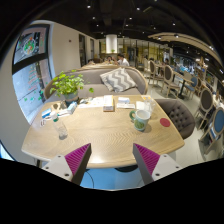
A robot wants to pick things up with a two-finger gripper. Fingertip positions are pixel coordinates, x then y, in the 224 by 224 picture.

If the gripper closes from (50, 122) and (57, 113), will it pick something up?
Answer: Yes

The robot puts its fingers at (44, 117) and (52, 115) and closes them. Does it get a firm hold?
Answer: No

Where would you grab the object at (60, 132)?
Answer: [[50, 119], [59, 116]]

